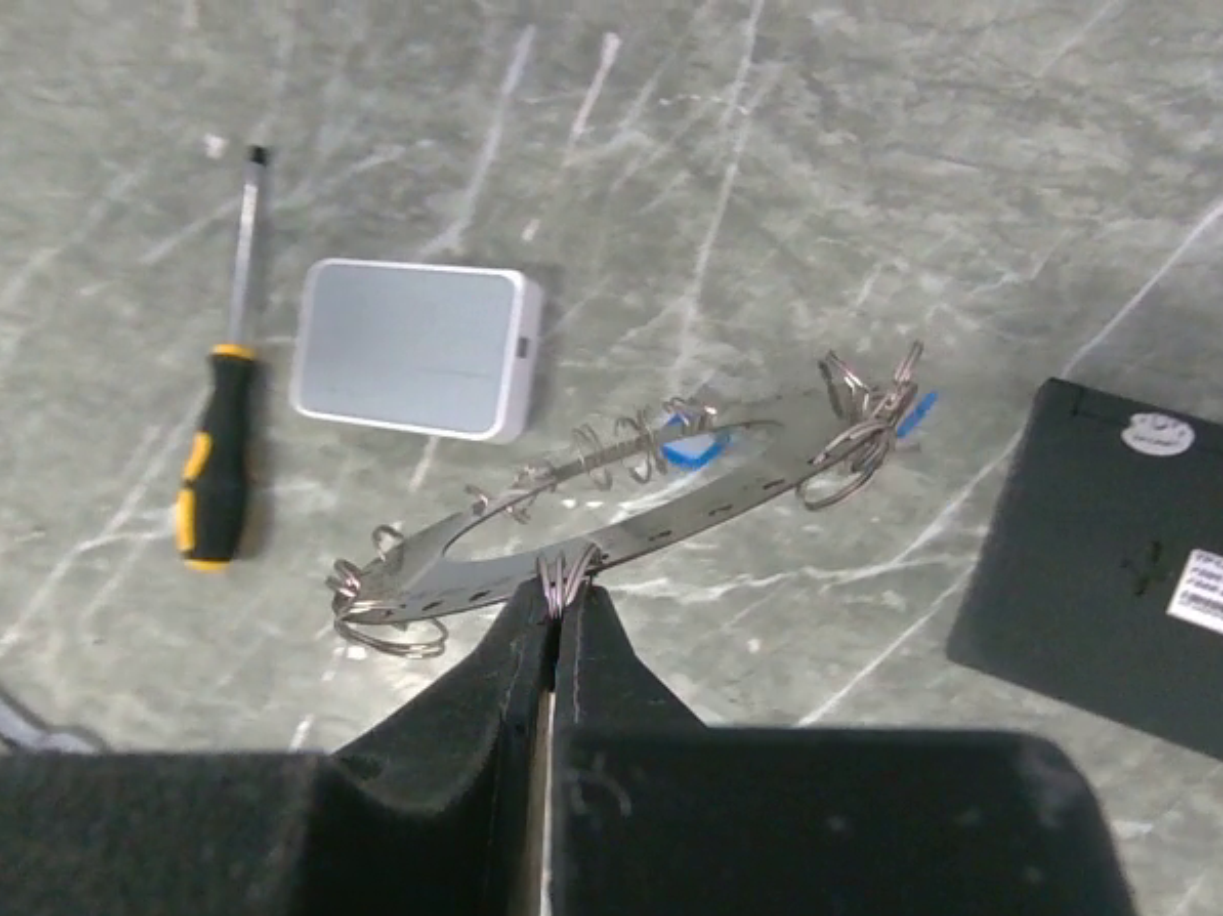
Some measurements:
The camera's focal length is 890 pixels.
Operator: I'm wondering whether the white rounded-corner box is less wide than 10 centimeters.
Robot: yes
